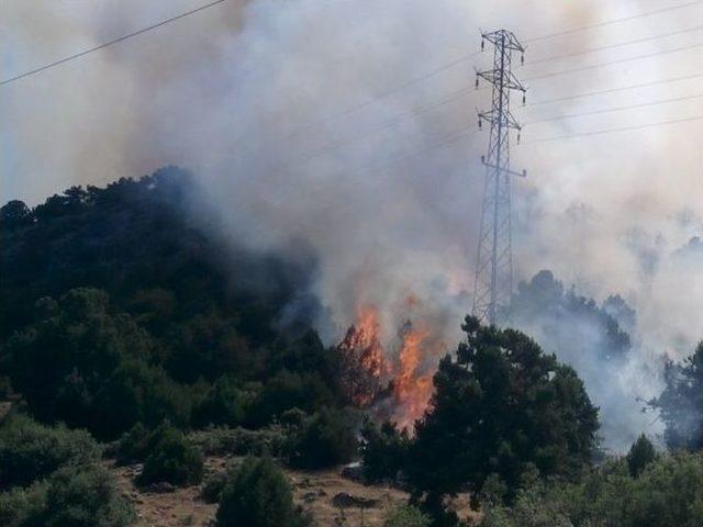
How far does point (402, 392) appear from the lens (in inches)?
2448

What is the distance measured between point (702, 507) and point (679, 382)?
2032 centimetres

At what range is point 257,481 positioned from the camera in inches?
1460

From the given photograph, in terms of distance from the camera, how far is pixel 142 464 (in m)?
50.2

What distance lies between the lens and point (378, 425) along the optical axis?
56.1 m

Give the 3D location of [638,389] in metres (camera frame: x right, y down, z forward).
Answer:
(16.51, 7.23, 63.69)

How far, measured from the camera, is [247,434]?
5469 cm

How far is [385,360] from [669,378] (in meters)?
22.8

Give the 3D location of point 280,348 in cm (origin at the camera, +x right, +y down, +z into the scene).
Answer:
(-471, 566, 7362)

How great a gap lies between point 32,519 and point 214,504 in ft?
26.0

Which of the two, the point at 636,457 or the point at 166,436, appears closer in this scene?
the point at 636,457

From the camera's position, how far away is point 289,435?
53.3 m

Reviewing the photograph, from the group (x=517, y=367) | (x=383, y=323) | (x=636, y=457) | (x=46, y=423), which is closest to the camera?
(x=636, y=457)

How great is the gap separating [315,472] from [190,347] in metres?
23.8

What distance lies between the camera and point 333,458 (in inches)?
2005

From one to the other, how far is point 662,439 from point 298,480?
623 inches

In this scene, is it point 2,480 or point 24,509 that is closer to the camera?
point 24,509

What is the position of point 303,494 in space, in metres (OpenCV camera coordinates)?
(-1.92, 9.31, 44.62)

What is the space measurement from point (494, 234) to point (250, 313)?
91.5 feet

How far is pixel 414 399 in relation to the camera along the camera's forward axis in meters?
61.3

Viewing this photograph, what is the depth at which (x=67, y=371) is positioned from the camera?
2491 inches

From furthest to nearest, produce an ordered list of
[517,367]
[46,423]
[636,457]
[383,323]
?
[383,323] → [46,423] → [517,367] → [636,457]
